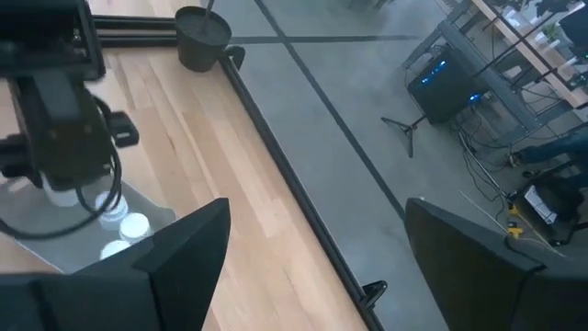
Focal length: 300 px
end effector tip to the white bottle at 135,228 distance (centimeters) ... 38.7
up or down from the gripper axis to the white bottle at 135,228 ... down
